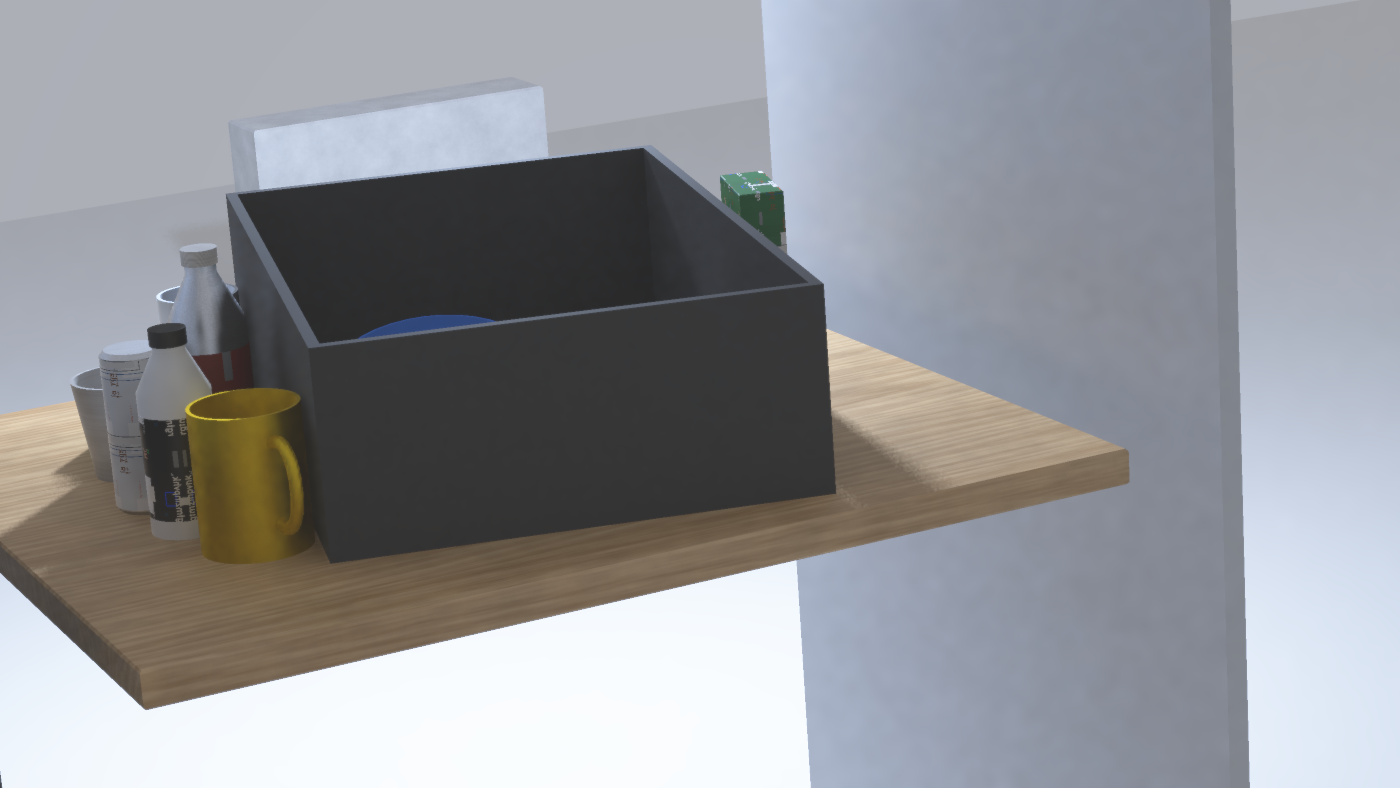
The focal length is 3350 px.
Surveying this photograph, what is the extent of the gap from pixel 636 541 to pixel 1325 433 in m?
2.750

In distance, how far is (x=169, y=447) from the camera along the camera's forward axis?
102.55 inches

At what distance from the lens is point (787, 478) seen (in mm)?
2614

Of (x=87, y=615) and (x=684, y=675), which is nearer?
(x=87, y=615)

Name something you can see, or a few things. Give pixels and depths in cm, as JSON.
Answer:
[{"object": "bottle", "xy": [169, 431], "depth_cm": 260.1}]

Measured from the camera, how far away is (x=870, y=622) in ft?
10.935

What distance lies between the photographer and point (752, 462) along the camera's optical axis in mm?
2604

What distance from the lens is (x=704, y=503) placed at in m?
2.603

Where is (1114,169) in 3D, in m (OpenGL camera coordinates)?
(0.345, 0.187, -2.786)

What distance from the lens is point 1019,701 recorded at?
309.3cm

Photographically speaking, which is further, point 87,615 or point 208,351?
point 208,351

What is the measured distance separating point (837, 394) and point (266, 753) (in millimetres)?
1452

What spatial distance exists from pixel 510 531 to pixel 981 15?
0.689 meters

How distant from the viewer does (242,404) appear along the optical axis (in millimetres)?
2609

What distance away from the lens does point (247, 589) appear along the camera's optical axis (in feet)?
8.194

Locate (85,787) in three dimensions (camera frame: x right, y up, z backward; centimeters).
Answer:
(-74.4, -47.6, -405.2)

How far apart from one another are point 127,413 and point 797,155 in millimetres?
868

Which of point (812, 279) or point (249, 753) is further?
point (249, 753)
